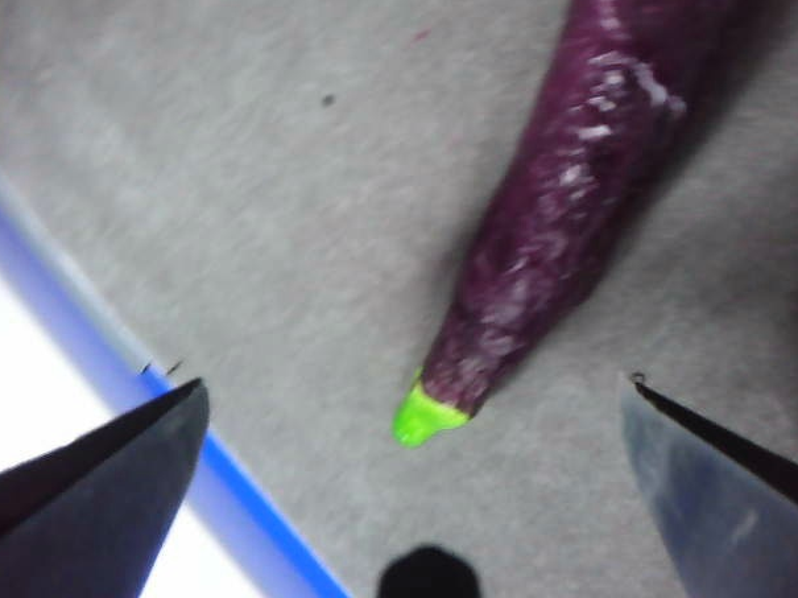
In the approach direction, what's the distance between the fingertips and the eggplant? Round it.
2 cm.
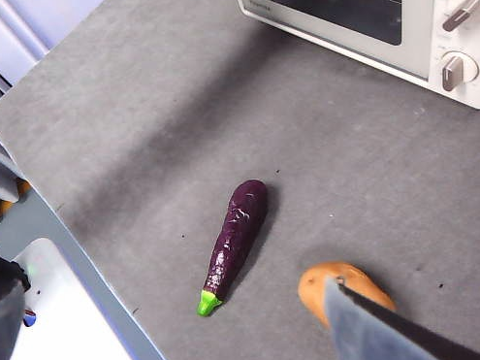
In the approach direction, what's the distance between the fingertips and the eggplant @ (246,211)? Round it.
34 cm.
